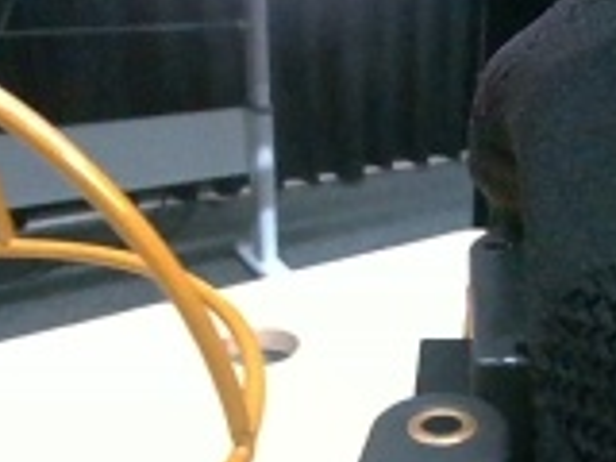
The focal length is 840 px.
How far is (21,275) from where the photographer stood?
2.092 metres

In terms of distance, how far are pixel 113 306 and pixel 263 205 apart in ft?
1.290

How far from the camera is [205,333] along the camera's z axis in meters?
0.139

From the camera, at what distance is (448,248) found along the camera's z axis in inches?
26.57

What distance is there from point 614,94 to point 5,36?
6.528ft

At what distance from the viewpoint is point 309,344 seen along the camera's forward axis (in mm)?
538

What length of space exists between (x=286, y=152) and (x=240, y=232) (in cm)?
35.5

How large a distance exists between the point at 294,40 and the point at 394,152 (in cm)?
50.6

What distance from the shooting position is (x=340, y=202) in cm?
249.2

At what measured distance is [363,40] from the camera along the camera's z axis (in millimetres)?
2475

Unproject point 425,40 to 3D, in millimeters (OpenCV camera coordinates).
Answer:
(367, -584, 2569)

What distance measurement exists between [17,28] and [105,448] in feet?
5.445

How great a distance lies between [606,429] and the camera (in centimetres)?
6.4

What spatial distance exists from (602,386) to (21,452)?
0.431m

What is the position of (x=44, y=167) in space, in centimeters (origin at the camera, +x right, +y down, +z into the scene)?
(-50.9, -12.4, 179.5)

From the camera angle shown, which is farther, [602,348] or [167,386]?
[167,386]

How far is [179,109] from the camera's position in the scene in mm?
2214

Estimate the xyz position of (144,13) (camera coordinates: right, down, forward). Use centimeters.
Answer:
(-36.2, -50.0, 205.6)

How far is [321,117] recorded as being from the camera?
2.511m
